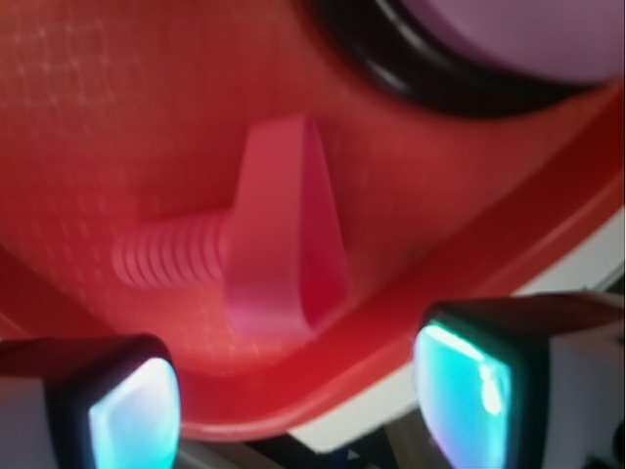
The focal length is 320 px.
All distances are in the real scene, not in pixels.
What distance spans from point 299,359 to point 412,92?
0.087 m

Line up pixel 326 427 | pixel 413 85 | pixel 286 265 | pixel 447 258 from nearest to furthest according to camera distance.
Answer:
pixel 286 265
pixel 413 85
pixel 447 258
pixel 326 427

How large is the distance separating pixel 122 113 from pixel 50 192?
0.032 metres

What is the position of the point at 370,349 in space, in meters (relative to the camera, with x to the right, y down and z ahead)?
(0.022, 0.033, 0.096)

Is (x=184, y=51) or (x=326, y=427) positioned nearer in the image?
(x=184, y=51)

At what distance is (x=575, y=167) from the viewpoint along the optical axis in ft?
0.264

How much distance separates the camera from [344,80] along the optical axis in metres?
0.077

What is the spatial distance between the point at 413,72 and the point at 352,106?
17 mm

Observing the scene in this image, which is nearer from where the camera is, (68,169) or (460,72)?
(460,72)

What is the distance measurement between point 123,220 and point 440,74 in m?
0.086

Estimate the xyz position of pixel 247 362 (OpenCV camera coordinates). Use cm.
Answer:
(-1.8, 4.4, 11.4)

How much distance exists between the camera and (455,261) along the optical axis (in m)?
0.091

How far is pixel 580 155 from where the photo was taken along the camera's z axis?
81mm

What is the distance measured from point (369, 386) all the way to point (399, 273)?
3.6cm

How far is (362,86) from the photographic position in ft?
0.254

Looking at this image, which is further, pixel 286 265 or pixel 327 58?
pixel 327 58

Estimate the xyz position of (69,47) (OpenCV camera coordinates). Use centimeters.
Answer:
(-5.3, -4.5, 7.0)

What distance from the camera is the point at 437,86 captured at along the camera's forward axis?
2.60 inches

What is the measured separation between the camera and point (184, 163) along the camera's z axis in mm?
83

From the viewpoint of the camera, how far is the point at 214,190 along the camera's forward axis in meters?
0.087

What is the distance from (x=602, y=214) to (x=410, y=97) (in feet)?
0.195

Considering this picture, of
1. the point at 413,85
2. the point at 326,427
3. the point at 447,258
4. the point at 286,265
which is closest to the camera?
the point at 286,265

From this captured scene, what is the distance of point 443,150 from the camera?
0.085 m
